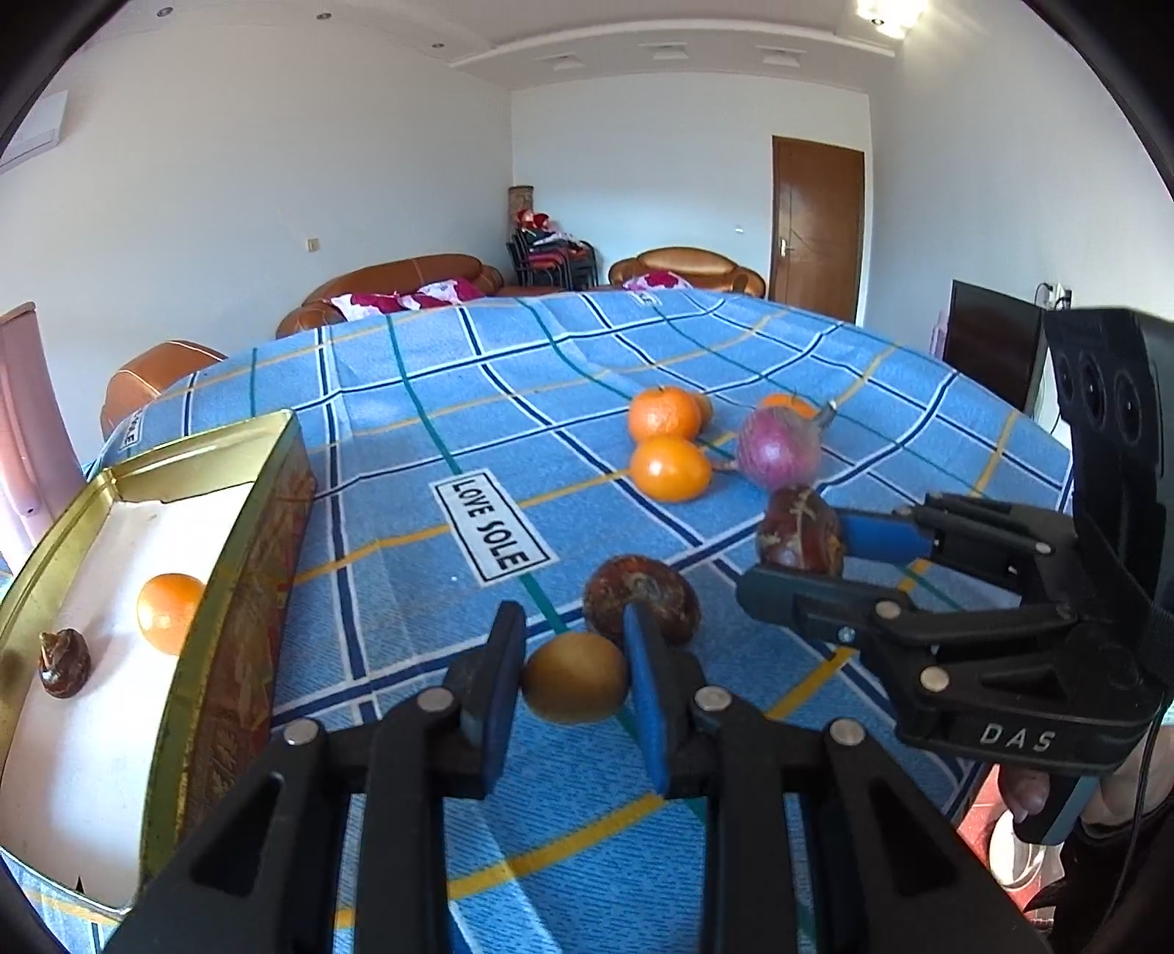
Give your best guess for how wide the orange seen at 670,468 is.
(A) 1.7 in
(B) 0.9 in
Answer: A
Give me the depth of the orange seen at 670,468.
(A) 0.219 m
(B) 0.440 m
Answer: A
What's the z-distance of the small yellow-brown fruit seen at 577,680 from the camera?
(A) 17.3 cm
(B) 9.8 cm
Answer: B
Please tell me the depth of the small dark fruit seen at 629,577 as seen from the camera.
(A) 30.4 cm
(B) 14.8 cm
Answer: B
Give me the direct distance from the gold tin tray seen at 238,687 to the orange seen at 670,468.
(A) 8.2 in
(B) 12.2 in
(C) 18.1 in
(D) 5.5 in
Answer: A
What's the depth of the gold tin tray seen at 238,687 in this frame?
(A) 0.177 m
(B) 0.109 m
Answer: B
